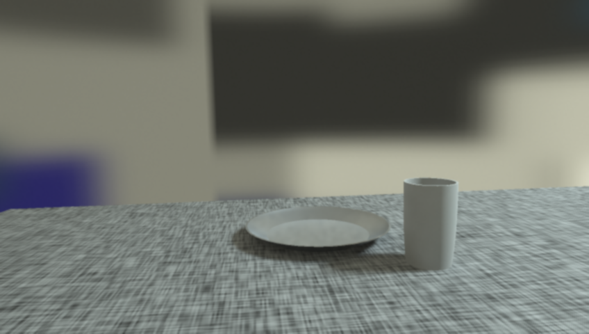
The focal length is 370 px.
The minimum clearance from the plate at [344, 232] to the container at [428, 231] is 3.0cm.
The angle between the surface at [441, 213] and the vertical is 1 deg.
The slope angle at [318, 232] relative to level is 0 deg.
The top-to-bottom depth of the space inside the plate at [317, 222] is 1.4cm.
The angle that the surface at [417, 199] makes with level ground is 90 deg.
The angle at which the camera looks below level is 7 deg.
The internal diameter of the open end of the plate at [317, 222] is 18.1cm.
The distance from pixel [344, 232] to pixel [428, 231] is 14.2cm.
